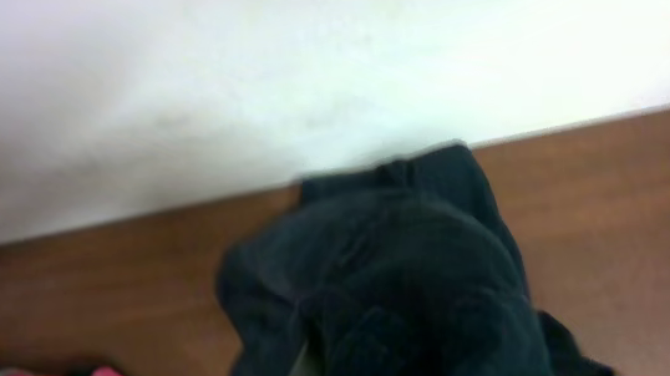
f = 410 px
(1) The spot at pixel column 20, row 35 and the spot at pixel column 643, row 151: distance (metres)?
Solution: 0.700
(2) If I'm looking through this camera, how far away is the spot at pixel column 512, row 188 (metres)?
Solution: 0.531
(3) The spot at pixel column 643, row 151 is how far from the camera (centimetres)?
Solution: 53.5
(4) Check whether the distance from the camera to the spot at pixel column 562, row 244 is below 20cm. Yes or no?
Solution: No
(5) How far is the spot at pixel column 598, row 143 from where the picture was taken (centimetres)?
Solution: 54.9
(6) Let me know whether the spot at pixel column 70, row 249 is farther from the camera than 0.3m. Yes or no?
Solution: Yes
